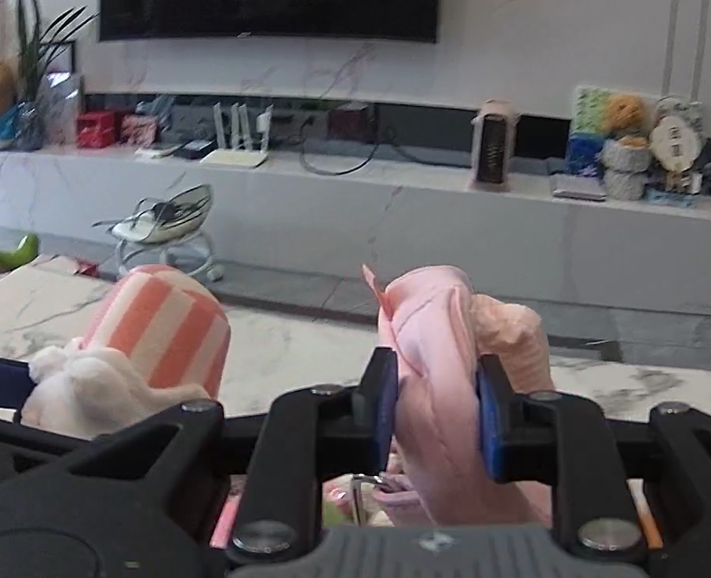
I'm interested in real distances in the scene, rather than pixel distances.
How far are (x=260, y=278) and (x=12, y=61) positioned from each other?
154.8 cm

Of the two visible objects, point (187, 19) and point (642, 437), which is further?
point (187, 19)

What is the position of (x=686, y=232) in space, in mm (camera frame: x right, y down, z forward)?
(916, -145, 1451)

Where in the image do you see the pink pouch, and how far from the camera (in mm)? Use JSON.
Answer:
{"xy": [441, 364], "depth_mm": 130}

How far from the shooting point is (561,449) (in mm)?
79

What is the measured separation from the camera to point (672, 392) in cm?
55.9

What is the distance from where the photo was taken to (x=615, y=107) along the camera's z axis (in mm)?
1526

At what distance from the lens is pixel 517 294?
165.2 cm

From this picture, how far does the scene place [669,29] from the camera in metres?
1.455

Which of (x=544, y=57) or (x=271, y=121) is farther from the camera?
(x=271, y=121)

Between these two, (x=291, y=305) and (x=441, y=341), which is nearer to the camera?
(x=441, y=341)

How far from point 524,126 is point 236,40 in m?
0.995

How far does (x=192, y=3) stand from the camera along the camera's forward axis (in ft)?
5.587

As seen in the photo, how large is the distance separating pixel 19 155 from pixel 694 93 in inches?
93.83

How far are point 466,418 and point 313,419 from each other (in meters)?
0.044

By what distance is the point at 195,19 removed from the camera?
1.724m

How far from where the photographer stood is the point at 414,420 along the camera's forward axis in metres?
0.130

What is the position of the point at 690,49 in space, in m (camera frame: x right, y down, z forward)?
(1.001, -0.714, 1.458)
